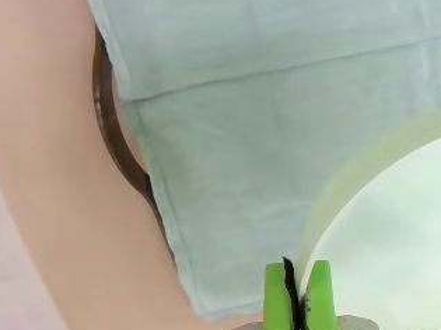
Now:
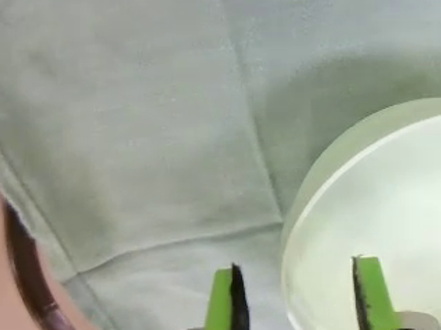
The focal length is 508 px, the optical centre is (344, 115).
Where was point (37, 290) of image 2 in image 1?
[107, 97]
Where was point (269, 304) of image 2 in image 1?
[260, 140]
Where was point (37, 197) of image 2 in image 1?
[119, 38]
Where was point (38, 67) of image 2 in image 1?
out of view
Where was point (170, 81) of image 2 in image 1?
out of view
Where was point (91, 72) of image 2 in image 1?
out of view
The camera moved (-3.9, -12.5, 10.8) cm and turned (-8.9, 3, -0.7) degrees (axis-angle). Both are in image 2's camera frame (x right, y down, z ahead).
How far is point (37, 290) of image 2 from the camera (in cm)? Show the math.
Same point in image 1: (107, 97)
Lens distortion: too large to triangulate
Depth ~ 16.5 cm
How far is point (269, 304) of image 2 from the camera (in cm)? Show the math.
Same point in image 1: (260, 140)
Lens distortion: too large to triangulate
Depth ~ 22.5 cm
